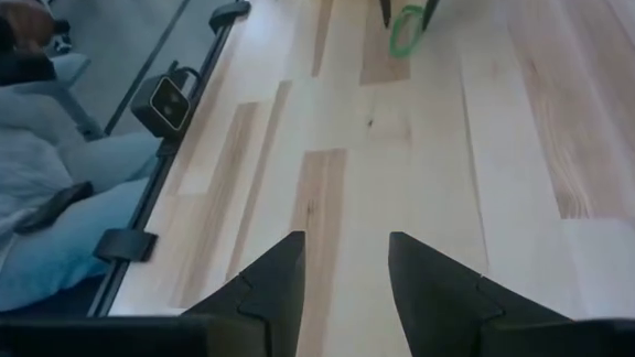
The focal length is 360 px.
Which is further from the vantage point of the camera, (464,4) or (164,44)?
(164,44)

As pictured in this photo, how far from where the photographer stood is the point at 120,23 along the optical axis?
2874 millimetres

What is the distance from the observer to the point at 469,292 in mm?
68

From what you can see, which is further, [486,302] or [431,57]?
[431,57]

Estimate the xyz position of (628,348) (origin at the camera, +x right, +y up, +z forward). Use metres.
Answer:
(0.032, -0.017, 0.036)

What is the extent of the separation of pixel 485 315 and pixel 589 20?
34.6 cm

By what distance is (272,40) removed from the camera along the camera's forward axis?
0.44 metres

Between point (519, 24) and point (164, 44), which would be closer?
point (519, 24)

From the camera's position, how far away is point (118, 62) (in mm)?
2467

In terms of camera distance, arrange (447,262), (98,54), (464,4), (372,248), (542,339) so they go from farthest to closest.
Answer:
(98,54), (464,4), (372,248), (447,262), (542,339)

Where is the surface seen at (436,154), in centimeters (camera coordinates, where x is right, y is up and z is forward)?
(8.9, 1.8, 27.0)

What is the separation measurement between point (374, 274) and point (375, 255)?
1.4cm

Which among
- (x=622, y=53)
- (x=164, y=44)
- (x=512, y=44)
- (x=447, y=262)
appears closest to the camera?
(x=447, y=262)

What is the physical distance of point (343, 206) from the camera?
0.27 m

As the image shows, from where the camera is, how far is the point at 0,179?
0.66m

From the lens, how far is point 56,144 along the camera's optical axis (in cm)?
79.9

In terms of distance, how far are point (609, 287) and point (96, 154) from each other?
34.34 inches

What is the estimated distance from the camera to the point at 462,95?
29.4cm

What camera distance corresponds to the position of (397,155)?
280mm

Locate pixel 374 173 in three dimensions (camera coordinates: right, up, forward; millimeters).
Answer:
(44, 4, 277)

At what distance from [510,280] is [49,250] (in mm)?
717

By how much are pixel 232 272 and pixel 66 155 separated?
742 mm
